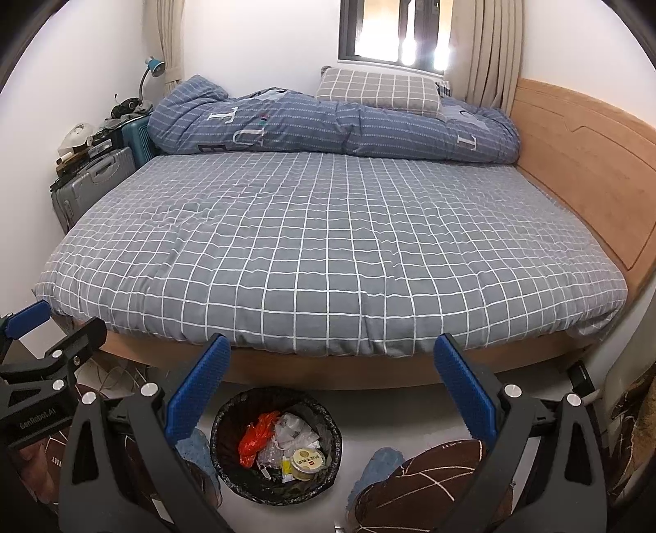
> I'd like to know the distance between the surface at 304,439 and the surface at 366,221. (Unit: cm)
approx 57.7 cm
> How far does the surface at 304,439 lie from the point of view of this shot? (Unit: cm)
The surface at 304,439 sits about 54.9 cm away.
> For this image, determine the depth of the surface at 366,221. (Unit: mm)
Approximately 567 mm.
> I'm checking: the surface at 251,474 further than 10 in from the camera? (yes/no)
yes
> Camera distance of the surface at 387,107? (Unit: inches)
Close to 38.4 in.
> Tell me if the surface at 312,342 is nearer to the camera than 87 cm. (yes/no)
yes
